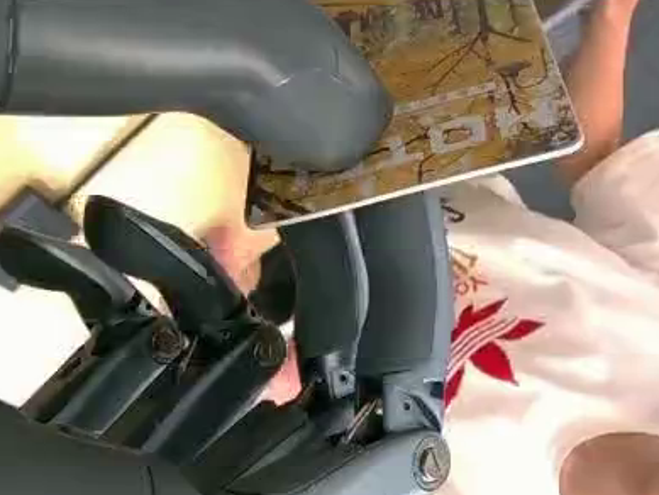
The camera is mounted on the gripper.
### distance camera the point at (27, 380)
It's 62.0 cm away.

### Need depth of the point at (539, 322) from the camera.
About 68.1 cm.

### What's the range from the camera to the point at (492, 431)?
That's 65.8 cm.

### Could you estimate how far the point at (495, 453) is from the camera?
I'd estimate 65.6 cm.

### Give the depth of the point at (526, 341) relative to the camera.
It's about 67.8 cm away.

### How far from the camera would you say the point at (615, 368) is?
65.7 cm.

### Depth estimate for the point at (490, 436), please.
That's 65.8 cm.

